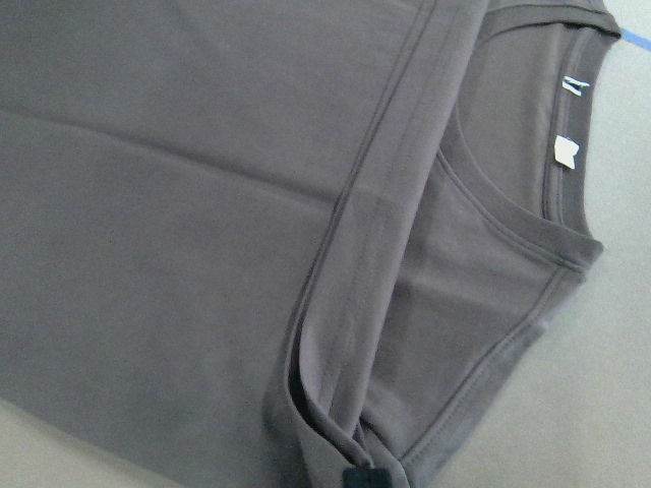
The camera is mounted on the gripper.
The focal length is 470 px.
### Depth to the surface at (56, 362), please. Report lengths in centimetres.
18.0 cm from the camera.

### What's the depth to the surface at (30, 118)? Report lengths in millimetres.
Roughly 220 mm.

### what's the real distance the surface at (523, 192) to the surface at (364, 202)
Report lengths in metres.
Around 0.088 m.

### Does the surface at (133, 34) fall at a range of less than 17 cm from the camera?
nope

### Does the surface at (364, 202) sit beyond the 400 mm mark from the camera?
nope

